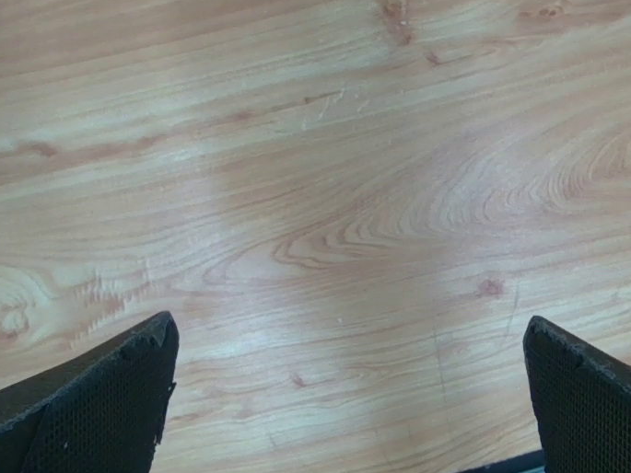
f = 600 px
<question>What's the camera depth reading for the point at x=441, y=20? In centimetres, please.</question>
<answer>approximately 34.2 cm</answer>
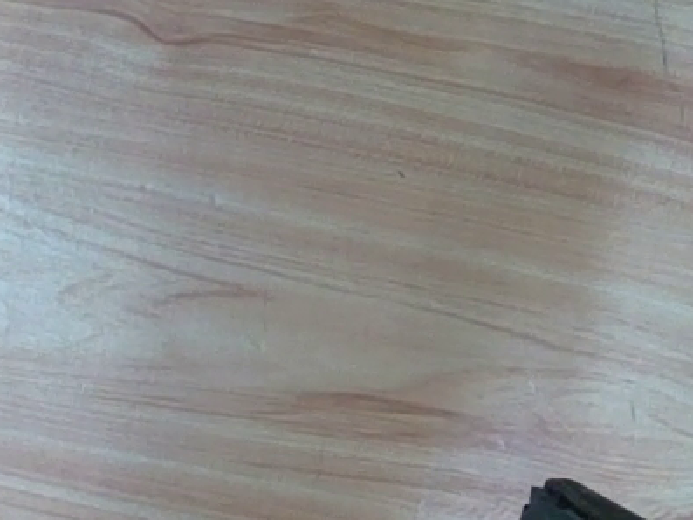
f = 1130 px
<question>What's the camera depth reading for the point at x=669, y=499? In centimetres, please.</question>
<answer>approximately 29.9 cm</answer>
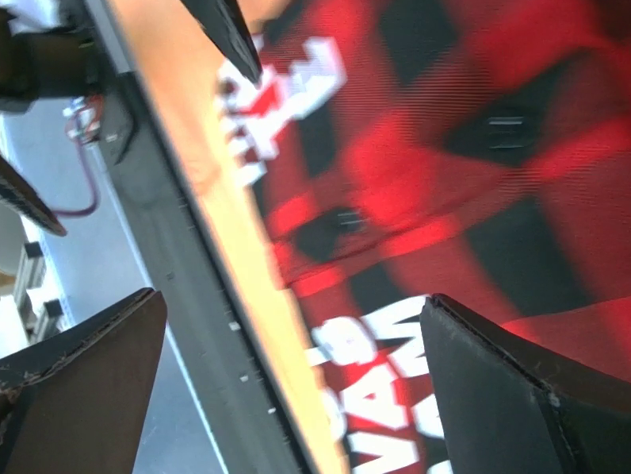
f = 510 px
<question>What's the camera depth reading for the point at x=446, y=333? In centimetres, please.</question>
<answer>approximately 12.5 cm</answer>
